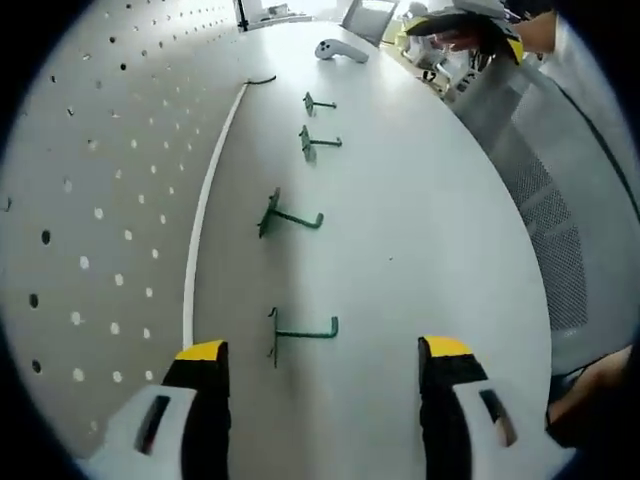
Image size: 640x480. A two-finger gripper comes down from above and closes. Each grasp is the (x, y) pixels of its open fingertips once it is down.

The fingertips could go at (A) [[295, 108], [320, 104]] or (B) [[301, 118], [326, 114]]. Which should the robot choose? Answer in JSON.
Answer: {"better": "A", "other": "misses"}

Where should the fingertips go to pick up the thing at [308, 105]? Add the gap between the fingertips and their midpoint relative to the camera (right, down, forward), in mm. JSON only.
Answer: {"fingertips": [[296, 108], [320, 104]], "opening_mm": 32, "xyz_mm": [-19, -182, 237]}

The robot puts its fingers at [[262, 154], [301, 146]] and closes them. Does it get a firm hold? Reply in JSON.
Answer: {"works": false, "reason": "finger_hits_object"}

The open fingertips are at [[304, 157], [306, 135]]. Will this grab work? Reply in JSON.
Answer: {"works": false, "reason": "slips"}

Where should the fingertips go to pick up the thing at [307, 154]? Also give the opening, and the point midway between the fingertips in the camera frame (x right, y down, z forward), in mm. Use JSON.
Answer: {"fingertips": [[291, 148], [320, 144]], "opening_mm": 31, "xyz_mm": [-17, -101, 201]}

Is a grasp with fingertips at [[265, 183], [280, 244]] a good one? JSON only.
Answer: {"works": true}

